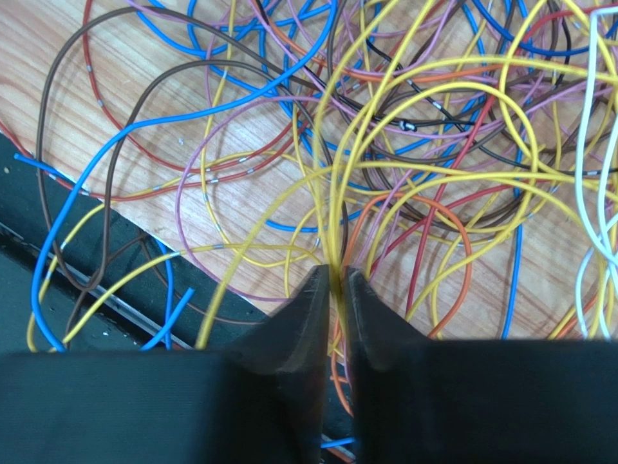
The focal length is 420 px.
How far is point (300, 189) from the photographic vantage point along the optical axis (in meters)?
0.17

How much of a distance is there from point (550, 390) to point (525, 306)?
0.15 m

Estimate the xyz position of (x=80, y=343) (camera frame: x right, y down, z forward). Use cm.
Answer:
(-9.4, 4.6, 17.7)

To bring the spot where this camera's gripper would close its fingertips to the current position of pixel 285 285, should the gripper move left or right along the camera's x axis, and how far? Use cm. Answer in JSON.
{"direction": "left", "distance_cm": 1.9}

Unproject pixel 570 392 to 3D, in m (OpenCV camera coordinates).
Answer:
(0.020, 0.012, 0.030)

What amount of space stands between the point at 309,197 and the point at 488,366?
0.447 feet

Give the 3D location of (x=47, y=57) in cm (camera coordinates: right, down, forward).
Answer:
(-10.3, -6.9, 17.0)

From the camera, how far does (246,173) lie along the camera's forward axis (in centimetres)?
16.1

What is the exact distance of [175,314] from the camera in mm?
163

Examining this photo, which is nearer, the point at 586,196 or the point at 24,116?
the point at 586,196

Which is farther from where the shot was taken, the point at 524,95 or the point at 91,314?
the point at 91,314

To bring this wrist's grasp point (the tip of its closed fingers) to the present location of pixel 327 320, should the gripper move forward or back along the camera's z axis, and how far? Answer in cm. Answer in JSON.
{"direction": "back", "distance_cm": 5.0}

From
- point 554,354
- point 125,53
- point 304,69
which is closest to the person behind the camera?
point 554,354

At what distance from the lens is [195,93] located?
0.17 meters

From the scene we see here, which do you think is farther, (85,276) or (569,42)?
(85,276)

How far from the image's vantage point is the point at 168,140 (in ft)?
0.55

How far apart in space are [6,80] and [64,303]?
9.1 cm

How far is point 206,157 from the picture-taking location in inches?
6.61

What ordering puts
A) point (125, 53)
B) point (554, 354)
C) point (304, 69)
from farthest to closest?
point (125, 53) > point (304, 69) > point (554, 354)

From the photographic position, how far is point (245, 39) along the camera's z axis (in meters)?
0.16

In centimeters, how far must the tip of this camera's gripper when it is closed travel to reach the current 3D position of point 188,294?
5.9

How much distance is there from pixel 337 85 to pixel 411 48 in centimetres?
3.1

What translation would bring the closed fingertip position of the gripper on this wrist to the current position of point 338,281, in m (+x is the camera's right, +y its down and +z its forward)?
(-0.001, -0.001, -0.023)

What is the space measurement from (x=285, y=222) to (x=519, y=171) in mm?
89

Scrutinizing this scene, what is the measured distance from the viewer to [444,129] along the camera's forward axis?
0.16 metres

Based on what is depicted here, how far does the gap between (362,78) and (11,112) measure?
5.50 inches

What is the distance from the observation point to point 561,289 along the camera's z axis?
0.532 ft
